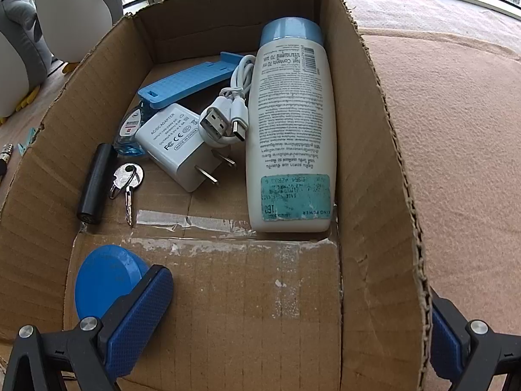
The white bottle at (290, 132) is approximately 3.7 cm in width.
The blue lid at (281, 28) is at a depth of 13.1 cm.
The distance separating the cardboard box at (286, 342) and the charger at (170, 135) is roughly 10.2 cm.
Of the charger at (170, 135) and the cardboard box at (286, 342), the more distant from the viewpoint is the charger.
